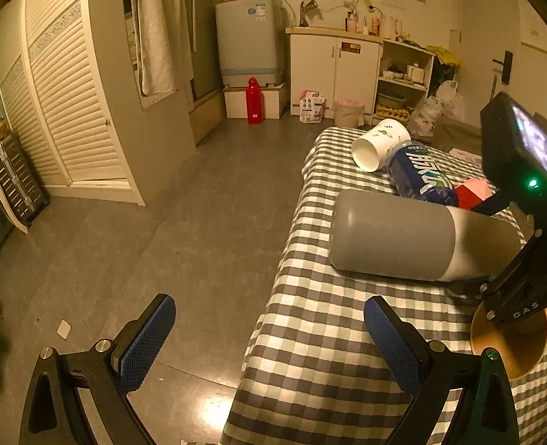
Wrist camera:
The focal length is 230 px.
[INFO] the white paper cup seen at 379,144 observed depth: 11 inches
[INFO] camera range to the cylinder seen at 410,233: 6 inches
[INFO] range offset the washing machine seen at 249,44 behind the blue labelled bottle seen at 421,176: 47 inches
